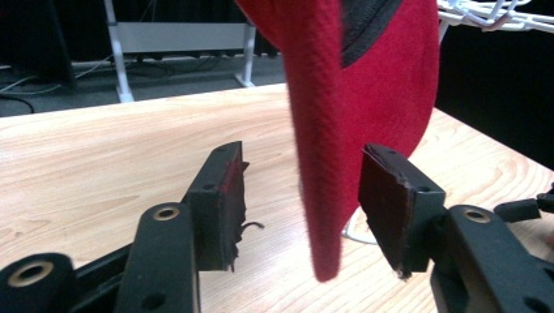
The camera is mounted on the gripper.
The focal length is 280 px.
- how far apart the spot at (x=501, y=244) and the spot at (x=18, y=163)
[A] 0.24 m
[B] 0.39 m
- B
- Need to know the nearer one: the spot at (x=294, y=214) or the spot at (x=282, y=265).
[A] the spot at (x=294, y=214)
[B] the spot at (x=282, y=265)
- B
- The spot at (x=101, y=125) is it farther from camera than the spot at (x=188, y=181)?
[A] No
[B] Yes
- B
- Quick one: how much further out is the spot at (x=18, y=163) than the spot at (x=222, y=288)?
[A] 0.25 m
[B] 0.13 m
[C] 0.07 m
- C
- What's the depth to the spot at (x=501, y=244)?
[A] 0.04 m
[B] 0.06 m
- B
